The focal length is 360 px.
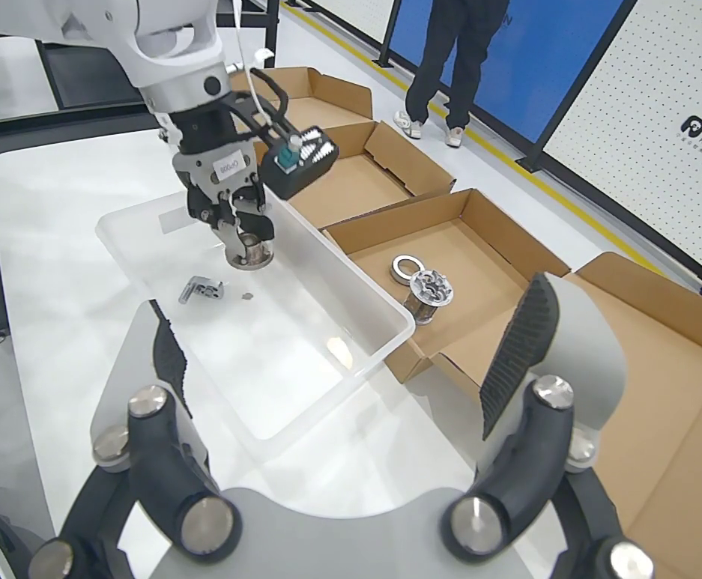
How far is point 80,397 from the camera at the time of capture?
345 millimetres

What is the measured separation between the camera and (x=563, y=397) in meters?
0.08

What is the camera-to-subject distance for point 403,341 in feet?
1.16

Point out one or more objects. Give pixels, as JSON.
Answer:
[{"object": "clear tray", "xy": [371, 297]}]

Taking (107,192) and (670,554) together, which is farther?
(107,192)

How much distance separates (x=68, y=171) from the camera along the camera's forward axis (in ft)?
1.69

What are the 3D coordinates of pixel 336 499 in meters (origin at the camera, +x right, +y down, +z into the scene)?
(-0.014, 0.188, 0.337)

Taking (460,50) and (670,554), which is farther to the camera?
(460,50)

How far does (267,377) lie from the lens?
1.298 ft

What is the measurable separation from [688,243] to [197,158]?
2.13 metres

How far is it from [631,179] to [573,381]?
2.12 metres

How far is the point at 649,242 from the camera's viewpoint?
68.99 inches

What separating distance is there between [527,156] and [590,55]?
571 millimetres

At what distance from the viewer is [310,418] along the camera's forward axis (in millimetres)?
320

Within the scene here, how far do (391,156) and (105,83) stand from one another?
1.76 meters

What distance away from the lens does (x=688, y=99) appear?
1373 mm

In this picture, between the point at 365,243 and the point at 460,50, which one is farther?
the point at 460,50

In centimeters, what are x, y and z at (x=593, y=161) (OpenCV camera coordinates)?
(124.3, -64.2, 174.7)
